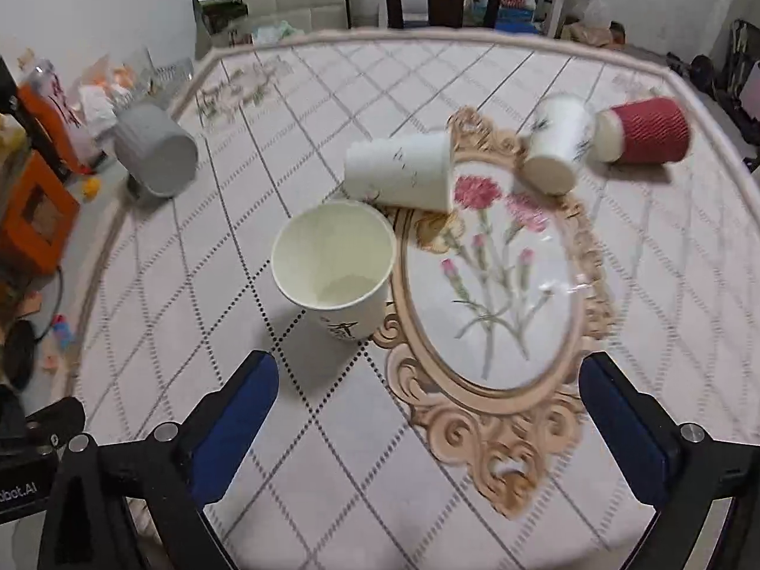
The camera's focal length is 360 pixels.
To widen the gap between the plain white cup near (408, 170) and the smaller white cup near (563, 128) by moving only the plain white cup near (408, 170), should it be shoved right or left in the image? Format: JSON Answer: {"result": "left"}
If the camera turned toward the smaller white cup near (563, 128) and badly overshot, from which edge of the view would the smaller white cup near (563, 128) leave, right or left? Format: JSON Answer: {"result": "left"}
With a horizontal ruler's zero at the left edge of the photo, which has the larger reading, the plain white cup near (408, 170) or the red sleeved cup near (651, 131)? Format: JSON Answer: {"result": "the red sleeved cup"}
